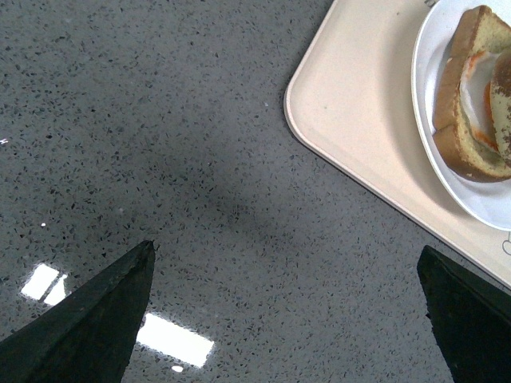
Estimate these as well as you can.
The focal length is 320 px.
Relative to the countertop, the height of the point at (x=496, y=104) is six centimetres.
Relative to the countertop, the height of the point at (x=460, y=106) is three centimetres.
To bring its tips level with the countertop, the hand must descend eleven centimetres.
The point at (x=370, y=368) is zero centimetres above the countertop.
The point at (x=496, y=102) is six centimetres above the countertop.
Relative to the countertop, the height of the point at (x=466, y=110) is three centimetres.
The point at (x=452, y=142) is two centimetres above the countertop.
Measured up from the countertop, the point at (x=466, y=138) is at three centimetres.
